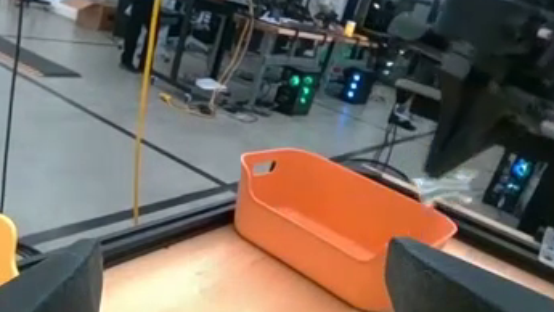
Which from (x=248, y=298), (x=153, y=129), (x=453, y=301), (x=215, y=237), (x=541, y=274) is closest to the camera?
(x=453, y=301)

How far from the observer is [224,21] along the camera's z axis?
146.53 inches

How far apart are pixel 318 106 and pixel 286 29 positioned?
4.457 ft

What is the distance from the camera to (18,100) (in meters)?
2.732

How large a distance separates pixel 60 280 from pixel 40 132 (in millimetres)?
2602

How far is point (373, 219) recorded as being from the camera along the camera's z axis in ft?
1.964

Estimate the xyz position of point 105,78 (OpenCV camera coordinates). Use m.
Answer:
(-1.259, -0.574, 3.684)

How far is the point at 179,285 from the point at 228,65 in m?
3.636

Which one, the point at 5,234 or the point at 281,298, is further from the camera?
the point at 281,298

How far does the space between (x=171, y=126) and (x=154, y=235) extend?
8.962 ft

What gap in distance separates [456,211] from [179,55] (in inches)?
128.66

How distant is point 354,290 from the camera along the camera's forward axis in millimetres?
470

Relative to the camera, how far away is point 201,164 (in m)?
2.695

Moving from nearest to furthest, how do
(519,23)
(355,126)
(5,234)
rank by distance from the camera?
(5,234) < (519,23) < (355,126)

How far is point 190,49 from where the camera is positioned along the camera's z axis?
4134mm

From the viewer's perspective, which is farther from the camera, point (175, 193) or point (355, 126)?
point (355, 126)

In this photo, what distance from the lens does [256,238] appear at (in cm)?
51.3

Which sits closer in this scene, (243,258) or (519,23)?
(519,23)

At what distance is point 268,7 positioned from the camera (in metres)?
3.830

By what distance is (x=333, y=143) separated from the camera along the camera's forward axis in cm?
380.8

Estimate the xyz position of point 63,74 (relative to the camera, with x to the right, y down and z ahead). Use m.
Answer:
(-1.486, -0.569, 3.454)

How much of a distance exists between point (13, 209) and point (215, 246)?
1.506 meters

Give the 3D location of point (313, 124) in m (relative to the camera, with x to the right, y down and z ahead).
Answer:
(0.272, -0.244, 4.173)
